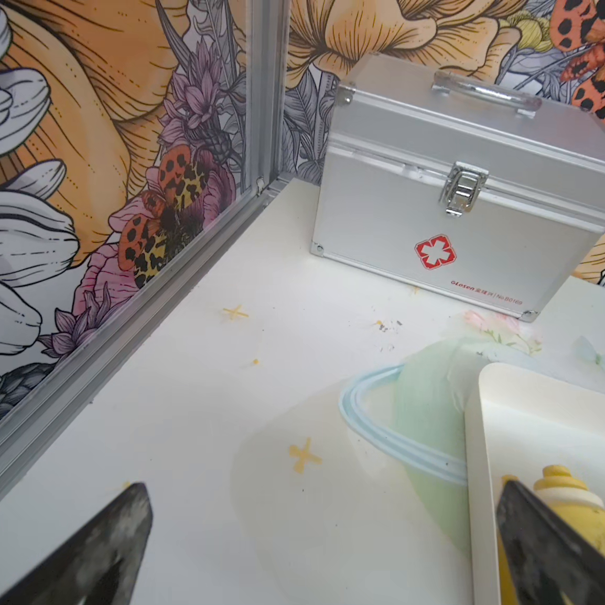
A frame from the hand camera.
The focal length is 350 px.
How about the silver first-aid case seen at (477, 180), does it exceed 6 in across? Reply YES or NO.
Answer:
YES
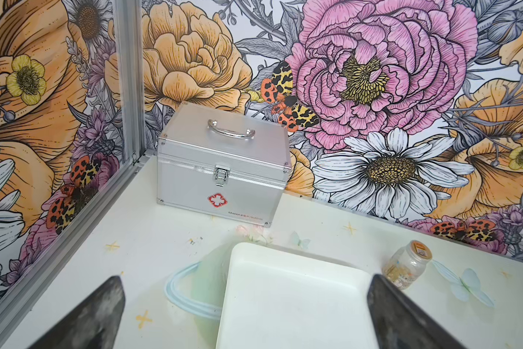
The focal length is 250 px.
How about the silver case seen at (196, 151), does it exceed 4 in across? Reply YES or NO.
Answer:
YES
